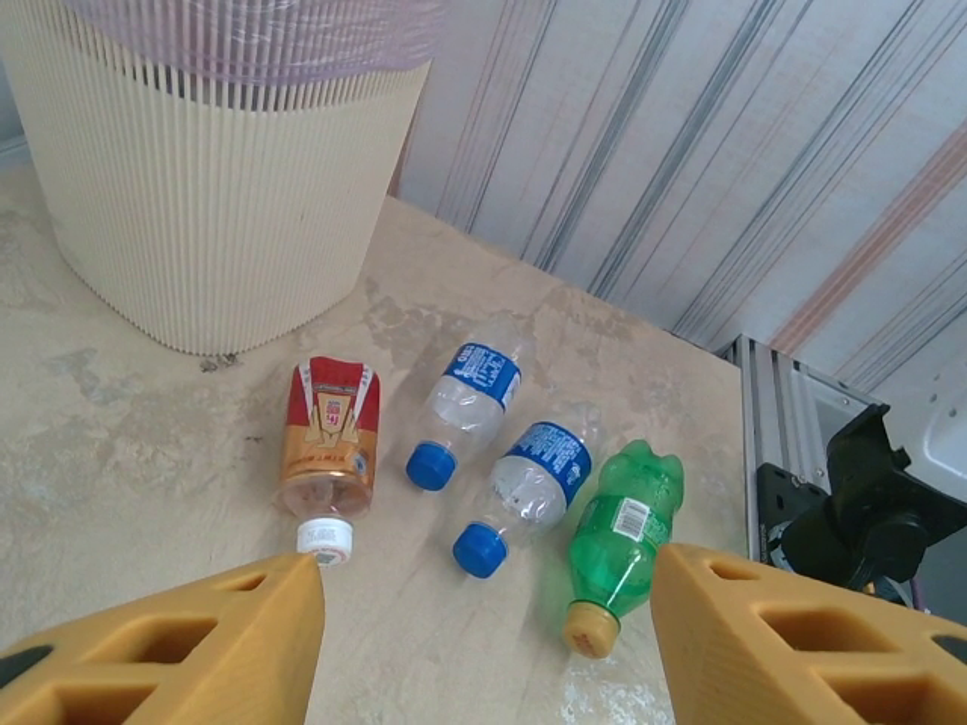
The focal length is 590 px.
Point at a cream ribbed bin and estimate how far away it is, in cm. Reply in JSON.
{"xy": [213, 204], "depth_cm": 33.1}
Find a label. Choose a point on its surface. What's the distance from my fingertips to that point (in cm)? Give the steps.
Where the fingertips would meet: at (482, 573), depth ~ 9.4 cm
Label: at (478, 366), depth ~ 43.9 cm
Ahead = object depth - fingertip depth = 43.9 - 9.4 = 34.5 cm
Right of the fingertips ~ 0.0 cm
Down from the fingertips ~ -2.9 cm
Total distance = sqrt(ahead**2 + right**2 + down**2) = sqrt(34.5**2 + 0.0**2 + (-2.9)**2) = 34.6 cm
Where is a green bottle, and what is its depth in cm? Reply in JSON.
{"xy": [626, 521], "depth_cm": 37.5}
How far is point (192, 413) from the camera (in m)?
0.397
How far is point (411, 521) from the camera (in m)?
0.394
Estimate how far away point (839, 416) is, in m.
0.658
